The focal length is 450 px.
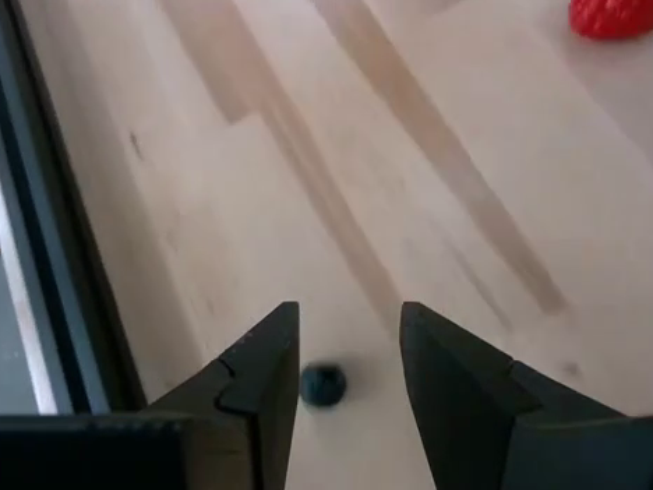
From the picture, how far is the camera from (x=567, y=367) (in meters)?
0.13

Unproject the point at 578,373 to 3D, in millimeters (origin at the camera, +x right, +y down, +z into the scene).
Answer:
(72, 37, 131)

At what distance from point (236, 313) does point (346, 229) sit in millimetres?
49

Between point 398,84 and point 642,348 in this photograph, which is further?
point 398,84

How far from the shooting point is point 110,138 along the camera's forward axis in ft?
0.63

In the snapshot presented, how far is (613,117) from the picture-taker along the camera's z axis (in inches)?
5.73

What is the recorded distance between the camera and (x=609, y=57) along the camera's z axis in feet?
0.49

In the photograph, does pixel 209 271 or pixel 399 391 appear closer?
pixel 399 391

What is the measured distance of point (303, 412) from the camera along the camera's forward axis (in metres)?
0.14

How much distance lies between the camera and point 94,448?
0.03m

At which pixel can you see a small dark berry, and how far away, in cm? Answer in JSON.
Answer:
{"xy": [324, 385], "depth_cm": 13.7}

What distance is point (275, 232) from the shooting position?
0.16 meters

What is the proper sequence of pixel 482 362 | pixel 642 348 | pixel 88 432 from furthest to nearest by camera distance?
pixel 642 348
pixel 482 362
pixel 88 432

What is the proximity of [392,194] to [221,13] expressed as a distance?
0.374ft

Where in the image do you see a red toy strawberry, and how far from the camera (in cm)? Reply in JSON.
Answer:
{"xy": [620, 13], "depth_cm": 14.1}

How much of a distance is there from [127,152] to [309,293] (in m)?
0.10

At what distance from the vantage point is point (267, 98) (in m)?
0.18

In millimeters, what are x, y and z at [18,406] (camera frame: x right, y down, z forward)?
(-819, 431, 1170)
